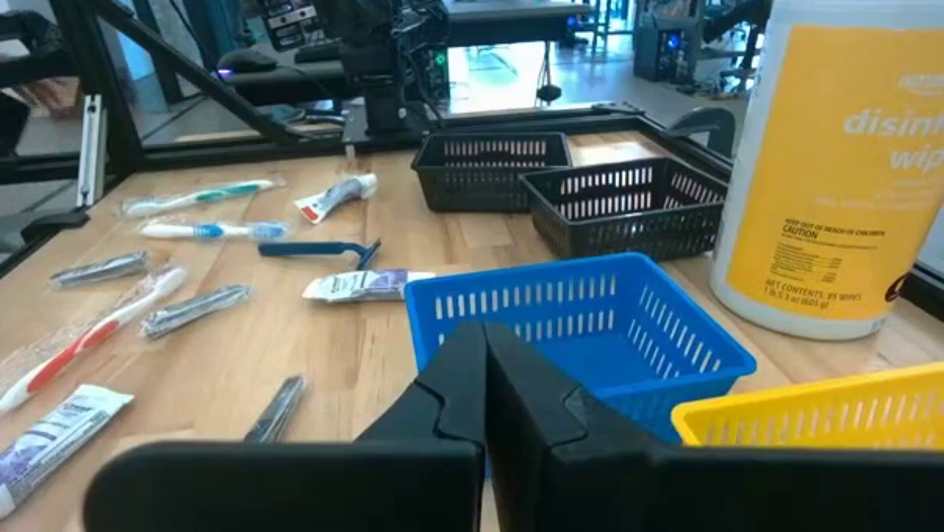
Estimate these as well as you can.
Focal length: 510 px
- Gripper needs to face the yellow tray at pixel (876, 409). What's the shift across and up/down in cm?
= right by 18, then down by 8
- gripper pushed 4.8cm where it points... still short of the yellow tray? Return a boolean.
= True
